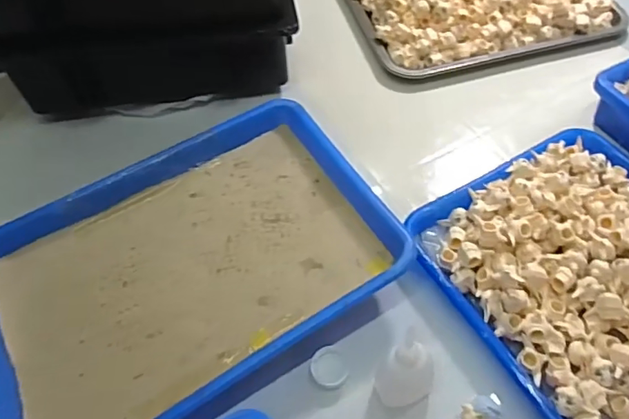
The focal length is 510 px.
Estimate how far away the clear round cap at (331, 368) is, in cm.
40.5
